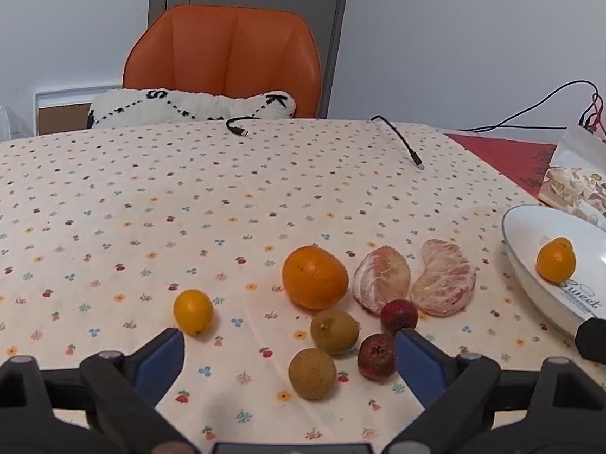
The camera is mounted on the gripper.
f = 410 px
Does the small orange fruit surpass 1.3 cm in width? True or false? true
As seen in the photo, which lies farther from the camera: the small orange fruit or the orange chair? the orange chair
